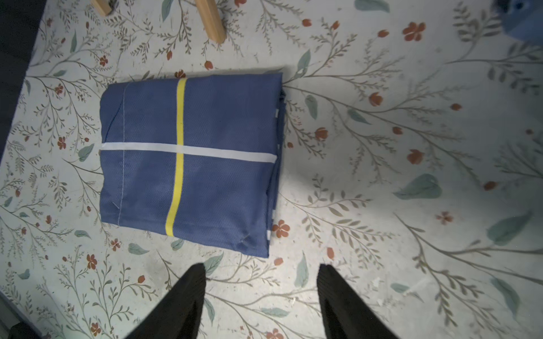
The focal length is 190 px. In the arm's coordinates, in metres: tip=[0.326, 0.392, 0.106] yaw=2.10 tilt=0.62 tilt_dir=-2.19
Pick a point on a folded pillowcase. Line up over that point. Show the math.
Folded pillowcase: at (188, 158)
Where the gripper would land: (293, 233)
Gap right in the image ≈ -0.105 m
Gap up in the image ≈ 0.067 m
Image right, in the arm's axes = (cos(yaw), sin(yaw)) = (cos(2.10), sin(2.10)) = (-0.505, 0.863)
Image up, in the arm's axes = (-sin(yaw), cos(yaw)) = (-0.863, -0.505)
Move = gap right * image right + gap up * image up = -0.105 * (-0.505, 0.863) + 0.067 * (-0.863, -0.505) = (-0.005, -0.124) m
Goal = tip + move = (0.326, 0.392) + (-0.005, -0.124) = (0.321, 0.268) m
Distance to move = sqrt((-0.005)^2 + (-0.124)^2) = 0.124 m
Lined up already (within 0.02 m)? 0.124 >= 0.02, so no
